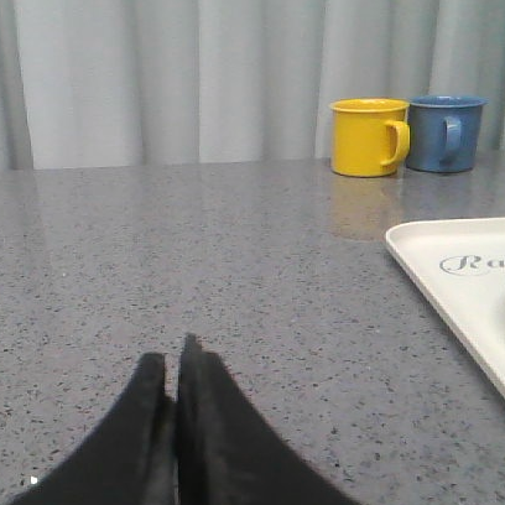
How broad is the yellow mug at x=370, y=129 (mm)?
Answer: 76
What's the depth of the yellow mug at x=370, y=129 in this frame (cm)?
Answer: 59.1
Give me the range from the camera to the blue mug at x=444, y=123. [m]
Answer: 0.587
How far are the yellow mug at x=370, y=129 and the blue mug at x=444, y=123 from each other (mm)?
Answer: 70
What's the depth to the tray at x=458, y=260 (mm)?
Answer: 398
